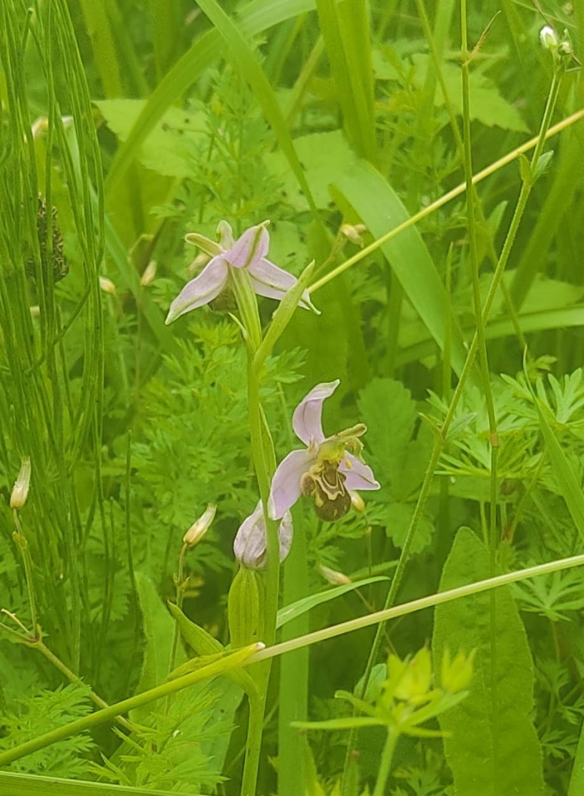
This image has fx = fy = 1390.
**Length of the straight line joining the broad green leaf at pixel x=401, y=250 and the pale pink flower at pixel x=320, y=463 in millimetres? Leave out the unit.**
120

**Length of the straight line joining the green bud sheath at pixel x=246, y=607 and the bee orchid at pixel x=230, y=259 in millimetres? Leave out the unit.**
65

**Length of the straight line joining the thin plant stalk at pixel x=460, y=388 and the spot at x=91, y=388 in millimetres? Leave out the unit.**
91

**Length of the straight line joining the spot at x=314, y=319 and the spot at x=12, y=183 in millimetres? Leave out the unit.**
114

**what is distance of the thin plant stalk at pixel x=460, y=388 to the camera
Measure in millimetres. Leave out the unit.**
283

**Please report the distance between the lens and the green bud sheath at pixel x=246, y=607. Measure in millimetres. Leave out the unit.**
260

